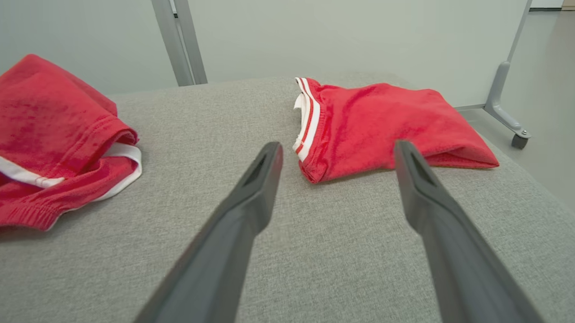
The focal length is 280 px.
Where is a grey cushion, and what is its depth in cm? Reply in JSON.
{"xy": [339, 275], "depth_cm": 19.6}
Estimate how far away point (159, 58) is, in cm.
68.9
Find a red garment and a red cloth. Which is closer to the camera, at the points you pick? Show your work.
Red garment: pixel (53, 159), depth: about 23.3 cm
Red cloth: pixel (356, 118), depth: about 30.0 cm
Compare the depths: 23.3 < 30.0
Closer: red garment
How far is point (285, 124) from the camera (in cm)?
34.2
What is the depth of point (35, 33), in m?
0.593
